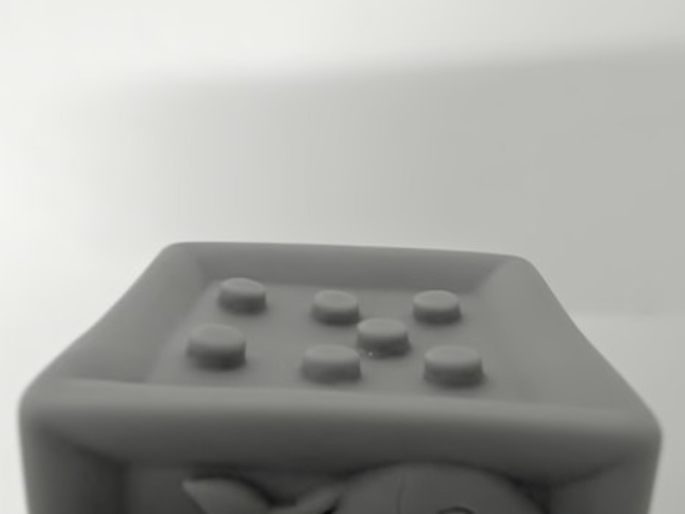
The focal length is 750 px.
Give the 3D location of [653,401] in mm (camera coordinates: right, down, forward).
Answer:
(86, 40, 207)

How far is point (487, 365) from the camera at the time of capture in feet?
0.272

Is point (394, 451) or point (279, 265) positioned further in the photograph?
point (279, 265)

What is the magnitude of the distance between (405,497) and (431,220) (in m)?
0.132

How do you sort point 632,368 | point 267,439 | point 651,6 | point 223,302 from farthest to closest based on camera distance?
point 632,368 > point 651,6 > point 223,302 > point 267,439

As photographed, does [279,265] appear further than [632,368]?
No

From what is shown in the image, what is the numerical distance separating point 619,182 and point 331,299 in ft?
0.413

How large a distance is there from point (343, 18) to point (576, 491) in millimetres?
139

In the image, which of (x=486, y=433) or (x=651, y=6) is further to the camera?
(x=651, y=6)

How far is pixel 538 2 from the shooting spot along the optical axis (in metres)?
0.181

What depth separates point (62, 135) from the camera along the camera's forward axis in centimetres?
19.1

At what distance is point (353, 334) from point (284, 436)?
2.2cm

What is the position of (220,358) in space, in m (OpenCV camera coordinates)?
(-0.013, 0.010, 0.077)

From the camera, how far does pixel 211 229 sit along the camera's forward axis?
0.645 ft

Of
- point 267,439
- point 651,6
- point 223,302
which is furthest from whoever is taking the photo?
point 651,6

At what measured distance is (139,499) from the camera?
0.230ft

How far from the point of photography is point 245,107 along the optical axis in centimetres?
18.9

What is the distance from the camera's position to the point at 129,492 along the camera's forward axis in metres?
0.070

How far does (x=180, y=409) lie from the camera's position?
6.8cm

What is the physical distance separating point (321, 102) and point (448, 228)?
0.150 feet

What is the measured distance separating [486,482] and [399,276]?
0.130 feet

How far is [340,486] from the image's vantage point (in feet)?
0.228

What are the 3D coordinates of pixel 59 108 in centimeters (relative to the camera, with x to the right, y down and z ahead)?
(-7.1, -3.7, 19.0)
